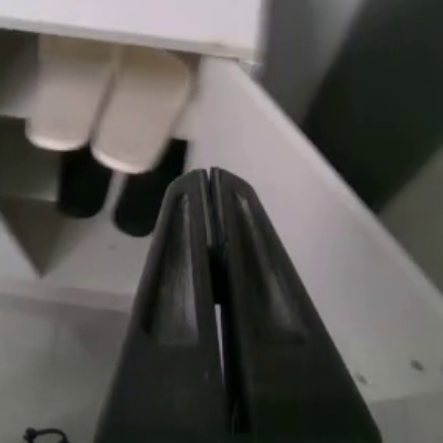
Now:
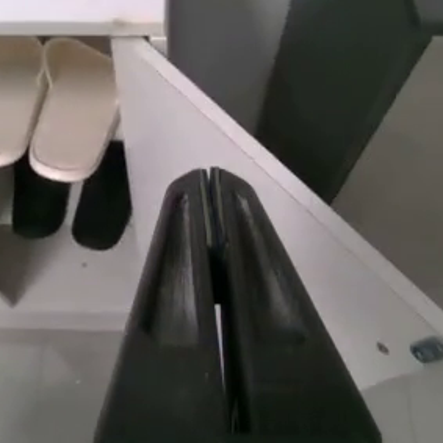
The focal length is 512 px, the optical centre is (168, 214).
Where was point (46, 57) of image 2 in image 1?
[118, 55]
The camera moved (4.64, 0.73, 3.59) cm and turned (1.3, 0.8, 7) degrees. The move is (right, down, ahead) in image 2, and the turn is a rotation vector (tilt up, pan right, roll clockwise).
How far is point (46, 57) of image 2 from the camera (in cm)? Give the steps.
Match in image 1: (118, 55)
Lens distortion: small
Without the rotation = (118, 55) rotated by (-1.3, -0.8, -7) degrees = (93, 75)
Shift in x = 93 − 46 = 47 px
Pixels from centre = 93 − 168 = -75 px
Depth = (focal length × move right − pixels from centre × move ahead) ÷ shift = (512 × 4.64 − (-75) × 3.59) ÷ 47 = (2375.68 − (-269.25)) ÷ 47 = 2644.93 ÷ 47 = 56.3 cm
